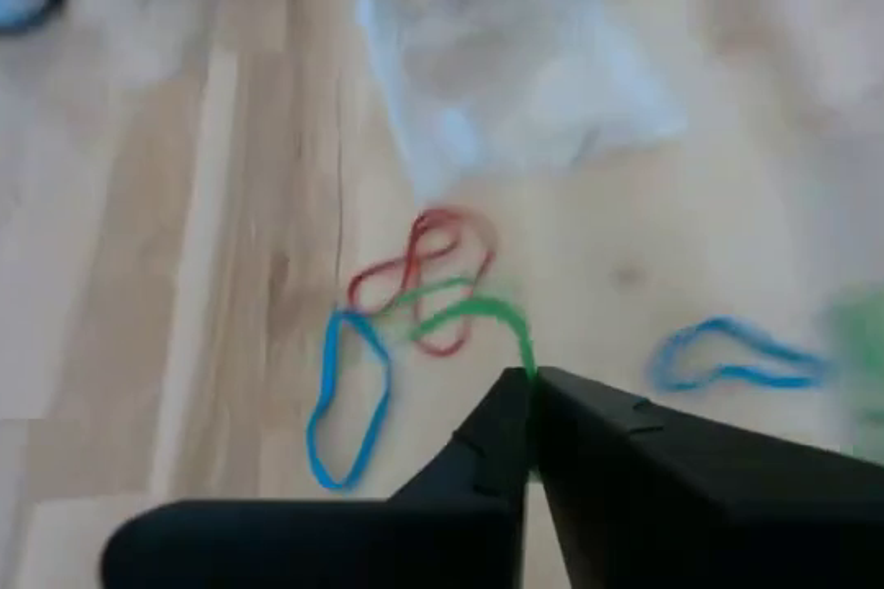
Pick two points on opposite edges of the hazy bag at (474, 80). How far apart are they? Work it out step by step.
Actual span ≈ 16.3 cm
Endpoints: (386, 102), (634, 42)
Span in the image = √((634 - 386)² + (102 - 42)²) = 255 px
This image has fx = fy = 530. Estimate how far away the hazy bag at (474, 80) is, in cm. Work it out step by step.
Depth = focal length · actual span / span in the image = 530 · 16.3 / 255 = 33.9 cm
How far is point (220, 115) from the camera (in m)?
0.30
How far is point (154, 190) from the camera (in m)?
0.28
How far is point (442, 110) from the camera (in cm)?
30.6
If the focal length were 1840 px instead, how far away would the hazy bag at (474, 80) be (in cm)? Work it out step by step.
Depth = focal length · actual span / span in the image = 1840 · 16.3 / 255 = 117.6 cm
